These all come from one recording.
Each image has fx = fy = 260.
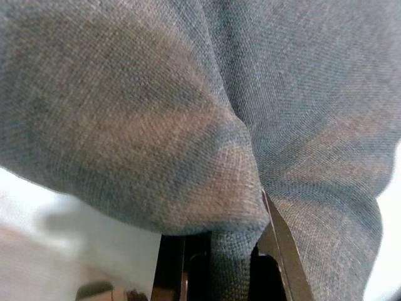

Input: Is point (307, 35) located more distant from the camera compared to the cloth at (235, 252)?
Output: Yes
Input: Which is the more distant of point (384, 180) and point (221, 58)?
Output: It's point (384, 180).
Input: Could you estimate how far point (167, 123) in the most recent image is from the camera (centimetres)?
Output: Maybe 6.0 cm.
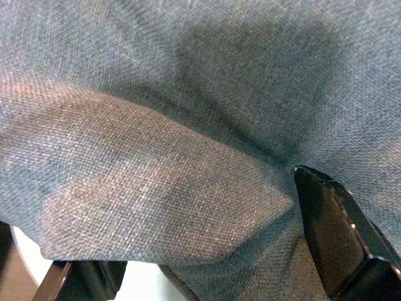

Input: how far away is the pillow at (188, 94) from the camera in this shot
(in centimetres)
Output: Roughly 8.7 cm.
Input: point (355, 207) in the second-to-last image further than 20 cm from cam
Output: No
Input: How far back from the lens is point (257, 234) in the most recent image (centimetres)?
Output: It's roughly 7.8 cm from the lens.
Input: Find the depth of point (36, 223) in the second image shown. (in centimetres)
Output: Around 6.8 cm.
